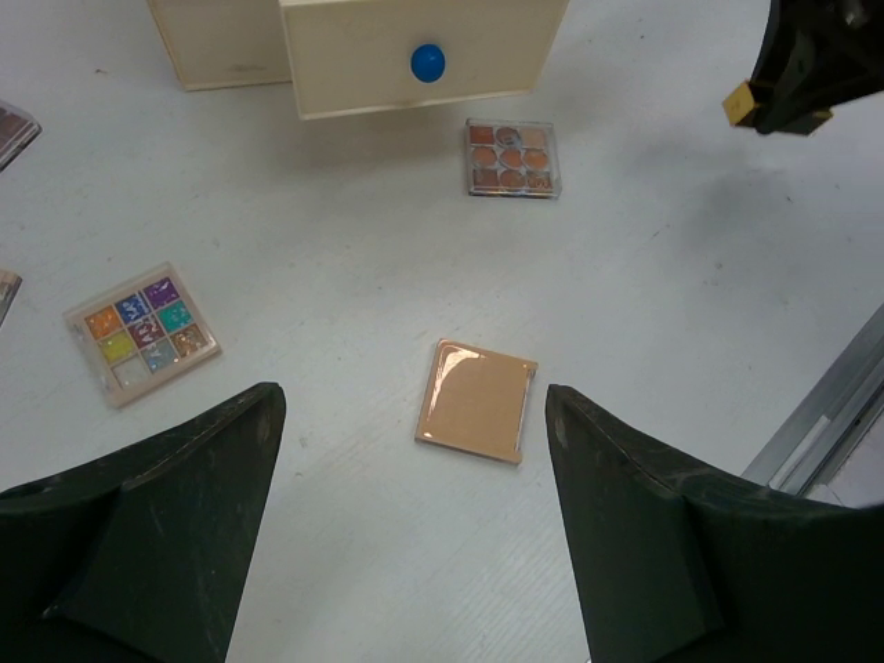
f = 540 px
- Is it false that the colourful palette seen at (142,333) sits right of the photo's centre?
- yes
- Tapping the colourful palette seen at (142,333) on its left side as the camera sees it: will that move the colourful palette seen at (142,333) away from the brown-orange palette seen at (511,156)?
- no
